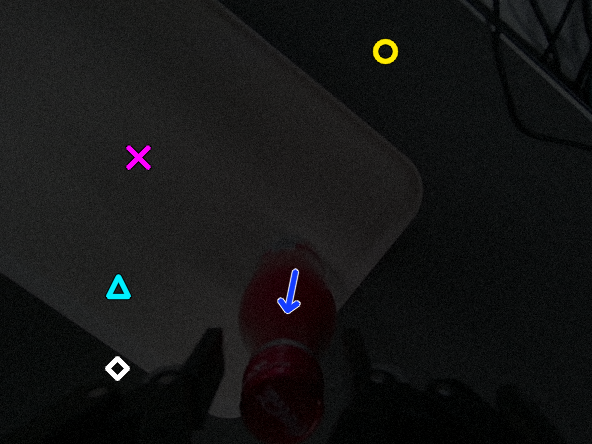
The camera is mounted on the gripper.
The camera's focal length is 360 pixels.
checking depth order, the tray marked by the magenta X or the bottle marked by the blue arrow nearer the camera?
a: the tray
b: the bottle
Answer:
b
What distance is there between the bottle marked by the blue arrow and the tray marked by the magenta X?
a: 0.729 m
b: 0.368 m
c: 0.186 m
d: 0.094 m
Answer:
c
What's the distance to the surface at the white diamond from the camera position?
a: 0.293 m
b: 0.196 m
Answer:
a
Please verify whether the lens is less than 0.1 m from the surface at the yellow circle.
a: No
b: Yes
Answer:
a
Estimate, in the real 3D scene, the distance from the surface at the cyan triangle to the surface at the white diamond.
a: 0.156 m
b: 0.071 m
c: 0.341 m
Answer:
b
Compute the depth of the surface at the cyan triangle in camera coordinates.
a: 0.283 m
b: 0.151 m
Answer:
a
